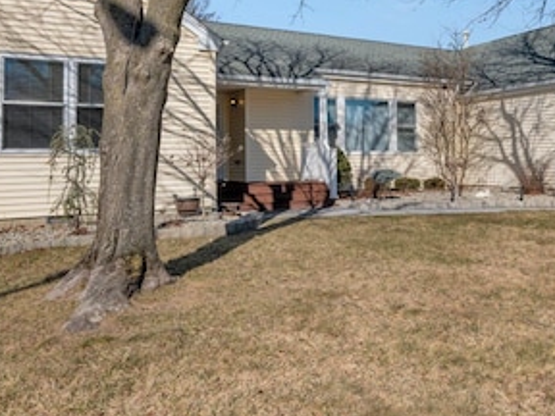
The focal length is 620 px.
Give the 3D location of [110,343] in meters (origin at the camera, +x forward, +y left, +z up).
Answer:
(4.84, 1.16, -0.96)

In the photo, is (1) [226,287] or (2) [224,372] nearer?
(2) [224,372]

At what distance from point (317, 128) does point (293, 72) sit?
5.33 feet

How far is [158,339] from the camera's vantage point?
4844 millimetres

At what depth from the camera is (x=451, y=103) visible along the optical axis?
561 inches

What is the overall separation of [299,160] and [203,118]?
3.70 m

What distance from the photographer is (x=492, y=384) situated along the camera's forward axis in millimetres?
3788

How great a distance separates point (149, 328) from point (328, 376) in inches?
67.0

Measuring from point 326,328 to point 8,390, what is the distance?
2129mm

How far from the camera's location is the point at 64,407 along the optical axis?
3854 mm

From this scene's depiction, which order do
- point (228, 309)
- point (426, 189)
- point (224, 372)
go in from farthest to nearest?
point (426, 189) → point (228, 309) → point (224, 372)

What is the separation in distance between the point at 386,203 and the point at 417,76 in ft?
15.8

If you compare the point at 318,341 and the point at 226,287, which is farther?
the point at 226,287

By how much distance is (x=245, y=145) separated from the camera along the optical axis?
48.7 ft

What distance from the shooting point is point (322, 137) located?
14.1 m

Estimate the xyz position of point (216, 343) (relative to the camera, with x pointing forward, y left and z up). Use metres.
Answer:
(4.72, 0.41, -0.96)

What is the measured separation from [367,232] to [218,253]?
2.30 meters

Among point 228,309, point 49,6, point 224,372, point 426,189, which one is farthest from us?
point 426,189

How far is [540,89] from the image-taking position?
15.9 meters

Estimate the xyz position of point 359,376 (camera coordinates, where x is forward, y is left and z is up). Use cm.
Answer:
(401, -54, -106)

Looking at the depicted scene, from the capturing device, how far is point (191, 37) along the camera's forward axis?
11.9 metres

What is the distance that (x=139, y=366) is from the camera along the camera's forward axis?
4.37 m
